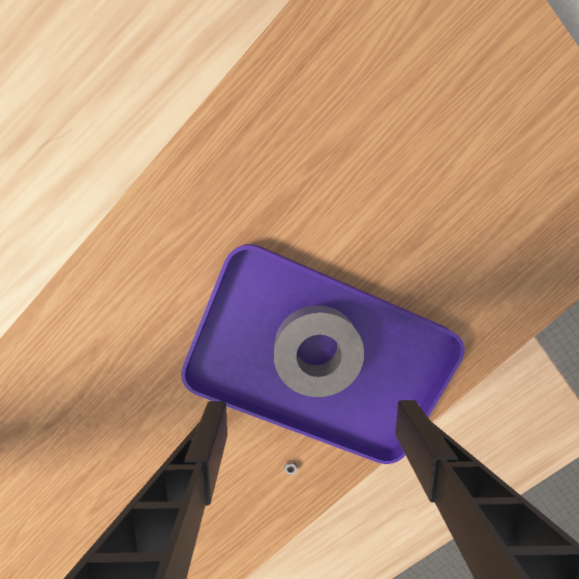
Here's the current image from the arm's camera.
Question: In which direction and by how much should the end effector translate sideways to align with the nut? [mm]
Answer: The off-center distance of the nut from the gripper centerline is 5 mm left.

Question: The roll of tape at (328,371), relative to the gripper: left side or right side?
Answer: Relative to the gripper, the roll of tape is on the right.

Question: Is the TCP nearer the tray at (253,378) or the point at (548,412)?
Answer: From the fingertips, the nearer of the tray and the point at (548,412) is the tray.

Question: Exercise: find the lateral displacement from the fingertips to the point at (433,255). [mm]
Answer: I need to move sideways to line up with the point at (433,255), and the move is 97 mm right.

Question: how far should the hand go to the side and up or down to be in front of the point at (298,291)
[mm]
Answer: Lining the jaws up with the point at (298,291) requires a translation of 2 mm left and 37 mm up.

